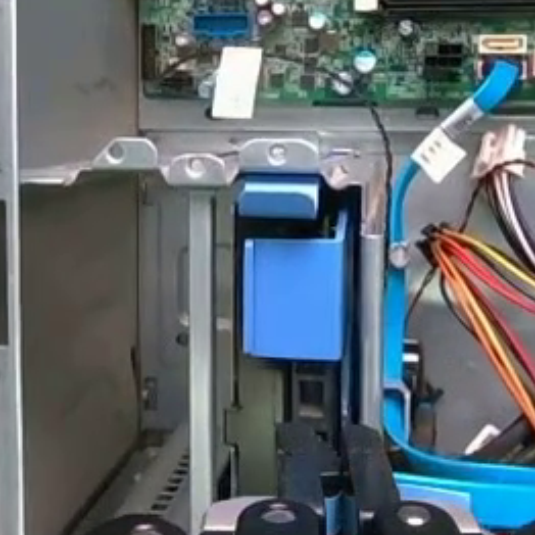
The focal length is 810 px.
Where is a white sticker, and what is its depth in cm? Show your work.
Position in the image: (239, 64)
Edge pixels: (230, 120), (242, 47)
Size in the image = √((242 − 230)² + (120 − 47)²) = 74 px
Actual size ≈ 2.5 cm
Depth = focal length × actual size ÷ size in the image = 810 × 2.5 ÷ 74 = 27.4 cm
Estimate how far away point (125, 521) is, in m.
0.109
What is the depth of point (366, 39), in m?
0.309
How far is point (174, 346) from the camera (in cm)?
34.1
